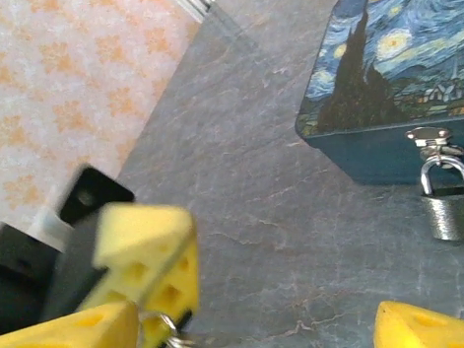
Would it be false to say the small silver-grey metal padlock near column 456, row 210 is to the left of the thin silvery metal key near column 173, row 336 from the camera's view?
Yes.
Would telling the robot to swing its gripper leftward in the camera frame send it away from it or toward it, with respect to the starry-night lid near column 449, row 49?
Away from it.
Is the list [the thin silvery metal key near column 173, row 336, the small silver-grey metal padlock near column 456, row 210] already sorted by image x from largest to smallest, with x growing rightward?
No.
